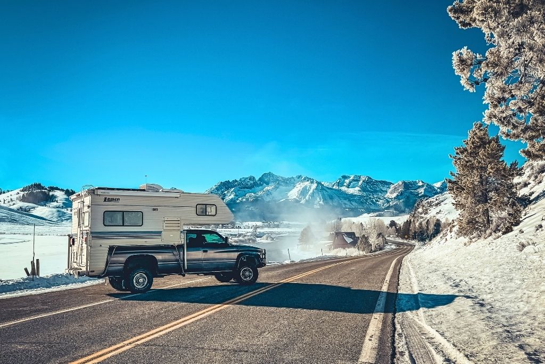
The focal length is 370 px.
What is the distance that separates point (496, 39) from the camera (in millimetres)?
10797

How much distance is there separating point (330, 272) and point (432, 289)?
7.04 m

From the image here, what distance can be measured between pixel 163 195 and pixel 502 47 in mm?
11632

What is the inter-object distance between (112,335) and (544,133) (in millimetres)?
12922

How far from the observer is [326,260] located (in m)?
33.3

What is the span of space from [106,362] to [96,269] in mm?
7446

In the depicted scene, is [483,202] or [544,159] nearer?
[544,159]

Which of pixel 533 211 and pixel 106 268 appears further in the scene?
pixel 533 211

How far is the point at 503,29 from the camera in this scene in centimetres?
1048

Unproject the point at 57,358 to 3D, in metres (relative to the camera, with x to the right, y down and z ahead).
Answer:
(-3.12, 2.56, 5.38)

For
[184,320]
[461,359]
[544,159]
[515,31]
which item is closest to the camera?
[461,359]

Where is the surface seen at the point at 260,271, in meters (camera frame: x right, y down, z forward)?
(-0.67, 5.00, 20.88)

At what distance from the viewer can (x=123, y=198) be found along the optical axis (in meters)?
12.5

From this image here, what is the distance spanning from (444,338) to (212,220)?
891 centimetres

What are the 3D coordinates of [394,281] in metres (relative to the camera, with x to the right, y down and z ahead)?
(5.09, 4.14, 15.52)

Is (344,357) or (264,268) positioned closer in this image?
(344,357)

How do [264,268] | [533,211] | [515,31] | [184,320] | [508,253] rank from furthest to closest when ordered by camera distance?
[533,211], [264,268], [508,253], [515,31], [184,320]

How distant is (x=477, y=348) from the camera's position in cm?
583

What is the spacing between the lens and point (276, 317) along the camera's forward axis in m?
8.20

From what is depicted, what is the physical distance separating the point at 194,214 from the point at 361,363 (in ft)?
30.2

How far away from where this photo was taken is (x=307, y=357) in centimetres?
543

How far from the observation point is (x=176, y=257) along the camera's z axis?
1325cm

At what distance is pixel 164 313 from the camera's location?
8688 mm
